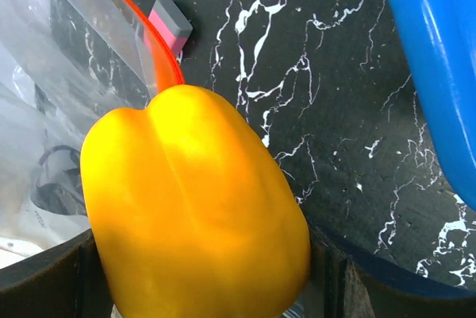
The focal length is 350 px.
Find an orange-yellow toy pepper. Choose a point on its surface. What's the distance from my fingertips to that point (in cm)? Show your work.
Where the fingertips would meet: at (211, 223), depth ~ 14.9 cm
Orange-yellow toy pepper: at (195, 219), depth ~ 9.9 cm
Ahead = object depth - fingertip depth = 9.9 - 14.9 = -5.0 cm
Right of the fingertips ~ -0.2 cm
Down from the fingertips ~ -0.7 cm
Straight-line distance = sqrt(ahead**2 + right**2 + down**2) = sqrt((-5.0)**2 + (-0.2)**2 + (-0.7)**2) = 5.1 cm
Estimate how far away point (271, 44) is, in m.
0.295
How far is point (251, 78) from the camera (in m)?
0.319
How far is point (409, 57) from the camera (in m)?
0.129
